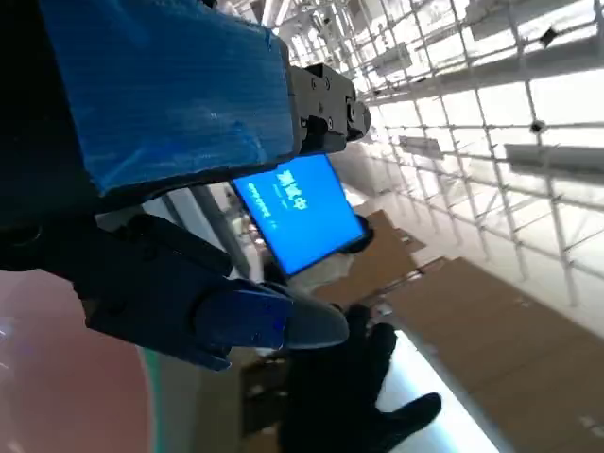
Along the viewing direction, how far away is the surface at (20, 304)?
Around 28.2 centimetres
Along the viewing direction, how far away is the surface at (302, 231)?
Around 138.2 centimetres
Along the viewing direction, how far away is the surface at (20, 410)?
Around 27.3 centimetres
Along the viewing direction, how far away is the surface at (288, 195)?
Around 134.2 centimetres
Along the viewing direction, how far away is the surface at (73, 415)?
Around 28.7 centimetres
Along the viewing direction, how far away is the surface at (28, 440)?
Around 26.7 centimetres
